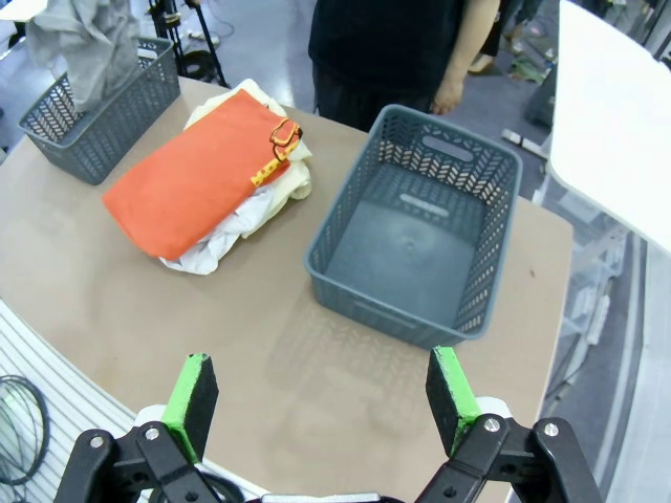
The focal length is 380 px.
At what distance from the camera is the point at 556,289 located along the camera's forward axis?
55.8 cm

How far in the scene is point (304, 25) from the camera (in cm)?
227.9

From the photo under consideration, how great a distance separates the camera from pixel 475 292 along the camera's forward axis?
491 millimetres

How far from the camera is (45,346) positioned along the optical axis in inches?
23.73

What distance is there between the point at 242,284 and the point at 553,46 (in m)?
3.29

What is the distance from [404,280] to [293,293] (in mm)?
162

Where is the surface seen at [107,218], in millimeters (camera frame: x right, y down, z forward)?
(-395, -74, 578)

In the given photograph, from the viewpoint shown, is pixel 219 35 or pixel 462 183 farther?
pixel 219 35

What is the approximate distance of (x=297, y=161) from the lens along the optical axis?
1.846ft

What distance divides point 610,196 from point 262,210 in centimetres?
71.2

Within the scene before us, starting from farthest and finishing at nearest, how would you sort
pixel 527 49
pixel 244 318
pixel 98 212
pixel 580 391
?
1. pixel 527 49
2. pixel 580 391
3. pixel 98 212
4. pixel 244 318

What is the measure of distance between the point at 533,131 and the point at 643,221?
5.100ft

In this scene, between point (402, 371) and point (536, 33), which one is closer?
point (402, 371)

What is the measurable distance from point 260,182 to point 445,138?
0.28m

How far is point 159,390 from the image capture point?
1.543ft

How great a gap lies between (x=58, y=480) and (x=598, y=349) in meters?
1.95

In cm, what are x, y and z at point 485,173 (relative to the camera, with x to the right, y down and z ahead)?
(24.0, -14.0, 56.6)

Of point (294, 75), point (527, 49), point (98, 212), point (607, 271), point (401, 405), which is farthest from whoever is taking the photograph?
point (527, 49)

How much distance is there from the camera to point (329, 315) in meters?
0.53

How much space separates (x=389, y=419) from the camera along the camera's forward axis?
472 millimetres

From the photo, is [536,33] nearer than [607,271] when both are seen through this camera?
No

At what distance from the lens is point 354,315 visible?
1.654 feet

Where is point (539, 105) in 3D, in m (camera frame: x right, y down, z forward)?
(1.193, -0.911, 1.880)
